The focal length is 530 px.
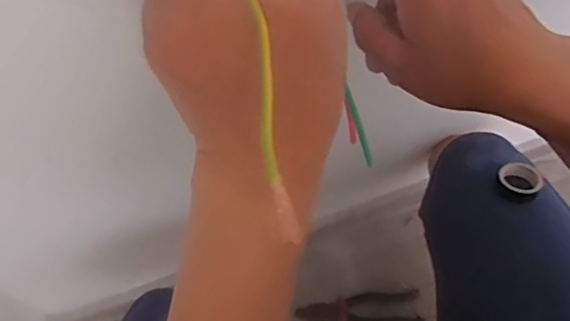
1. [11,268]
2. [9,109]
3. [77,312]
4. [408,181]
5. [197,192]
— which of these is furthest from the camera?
[408,181]

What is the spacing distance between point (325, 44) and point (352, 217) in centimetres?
68.4

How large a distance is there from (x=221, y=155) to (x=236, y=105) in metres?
0.03

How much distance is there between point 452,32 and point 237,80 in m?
0.15

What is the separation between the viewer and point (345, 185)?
2.746 feet

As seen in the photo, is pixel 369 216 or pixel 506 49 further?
pixel 369 216

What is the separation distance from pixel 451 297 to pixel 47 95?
0.49 meters

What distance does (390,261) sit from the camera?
900mm

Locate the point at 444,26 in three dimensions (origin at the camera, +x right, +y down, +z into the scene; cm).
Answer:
(8.6, -7.3, 30.8)

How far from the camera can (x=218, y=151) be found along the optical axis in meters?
0.24

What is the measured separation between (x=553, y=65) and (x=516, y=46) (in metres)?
0.02

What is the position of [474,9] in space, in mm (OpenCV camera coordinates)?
(99, -80, 302)

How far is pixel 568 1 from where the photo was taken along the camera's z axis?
74.51 inches

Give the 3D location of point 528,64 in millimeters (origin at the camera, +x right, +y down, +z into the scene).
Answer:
(129, -51, 309)

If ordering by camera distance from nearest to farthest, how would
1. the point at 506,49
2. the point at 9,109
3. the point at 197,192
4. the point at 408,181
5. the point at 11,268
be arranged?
the point at 197,192
the point at 506,49
the point at 9,109
the point at 11,268
the point at 408,181

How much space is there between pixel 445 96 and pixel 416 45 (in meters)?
0.04

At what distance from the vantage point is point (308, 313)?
0.86m

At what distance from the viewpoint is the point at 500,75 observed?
31.5 cm

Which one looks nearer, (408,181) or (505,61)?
(505,61)

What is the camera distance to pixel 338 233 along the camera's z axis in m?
0.90

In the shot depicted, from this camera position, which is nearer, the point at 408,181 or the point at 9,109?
the point at 9,109

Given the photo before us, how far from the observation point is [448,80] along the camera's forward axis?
0.32 meters

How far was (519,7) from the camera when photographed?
0.32m
